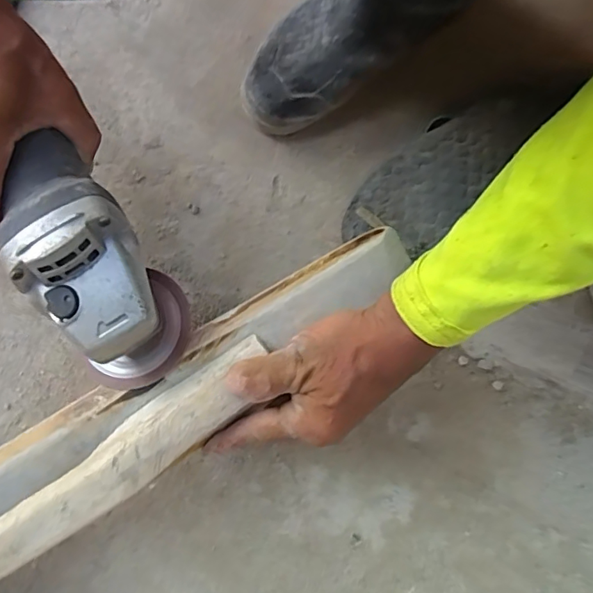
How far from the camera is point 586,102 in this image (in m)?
0.24

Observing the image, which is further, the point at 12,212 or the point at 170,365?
the point at 170,365

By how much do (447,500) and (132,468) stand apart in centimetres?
24.7

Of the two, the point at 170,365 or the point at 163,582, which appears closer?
the point at 170,365

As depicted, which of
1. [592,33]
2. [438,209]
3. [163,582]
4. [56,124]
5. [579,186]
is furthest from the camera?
[592,33]

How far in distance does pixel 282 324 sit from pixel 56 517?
0.17 metres

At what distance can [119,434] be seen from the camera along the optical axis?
11.32 inches

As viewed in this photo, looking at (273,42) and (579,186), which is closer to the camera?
(579,186)

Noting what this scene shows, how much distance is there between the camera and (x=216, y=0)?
50.5cm

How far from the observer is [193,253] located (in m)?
0.44

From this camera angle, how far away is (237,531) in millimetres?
364

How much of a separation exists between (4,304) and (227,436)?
22.8cm

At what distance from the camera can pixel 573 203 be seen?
0.24m

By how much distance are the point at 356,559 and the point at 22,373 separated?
0.29m

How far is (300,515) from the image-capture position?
0.38 metres

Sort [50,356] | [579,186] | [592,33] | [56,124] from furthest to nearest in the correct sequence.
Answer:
[592,33], [50,356], [56,124], [579,186]

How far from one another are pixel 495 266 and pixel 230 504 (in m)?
0.25

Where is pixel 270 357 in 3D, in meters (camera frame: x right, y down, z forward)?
(-0.019, 0.037, 0.301)

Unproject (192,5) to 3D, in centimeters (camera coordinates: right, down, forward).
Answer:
(-10.9, -29.0, 50.2)

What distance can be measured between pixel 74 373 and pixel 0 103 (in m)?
0.21

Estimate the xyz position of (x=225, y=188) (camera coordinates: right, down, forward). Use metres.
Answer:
(-0.070, -0.098, 0.459)

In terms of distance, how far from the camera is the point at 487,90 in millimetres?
492

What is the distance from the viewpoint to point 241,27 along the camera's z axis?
0.50m
